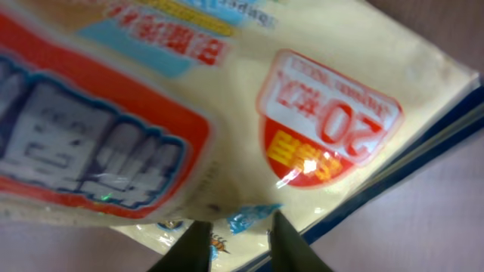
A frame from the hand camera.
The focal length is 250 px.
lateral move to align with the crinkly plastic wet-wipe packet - 1.2 cm to the left
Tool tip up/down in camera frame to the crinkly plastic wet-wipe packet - up
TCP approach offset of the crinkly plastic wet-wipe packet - 1.1 cm
